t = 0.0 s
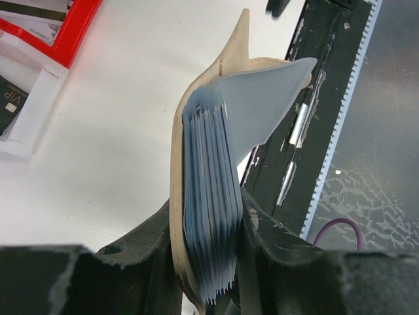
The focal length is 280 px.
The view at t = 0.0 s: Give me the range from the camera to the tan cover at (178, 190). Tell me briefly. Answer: Around 97 mm.
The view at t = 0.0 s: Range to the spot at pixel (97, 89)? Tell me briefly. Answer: 388 mm or so.
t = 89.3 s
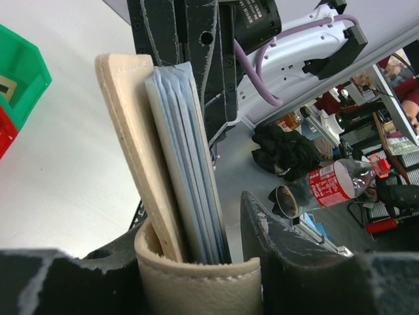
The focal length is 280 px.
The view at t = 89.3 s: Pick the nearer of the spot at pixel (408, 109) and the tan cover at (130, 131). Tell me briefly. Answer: The tan cover at (130, 131) is nearer.
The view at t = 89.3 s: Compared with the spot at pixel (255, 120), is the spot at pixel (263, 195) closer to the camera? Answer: Yes
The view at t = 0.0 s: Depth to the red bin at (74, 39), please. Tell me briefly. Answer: Approximately 355 mm.
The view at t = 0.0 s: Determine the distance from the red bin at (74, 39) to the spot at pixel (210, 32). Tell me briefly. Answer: approx 188 mm
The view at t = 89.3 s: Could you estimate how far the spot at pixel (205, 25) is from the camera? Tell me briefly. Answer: The depth is 179 mm.
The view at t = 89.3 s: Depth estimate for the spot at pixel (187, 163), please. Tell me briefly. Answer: 76 mm, roughly.
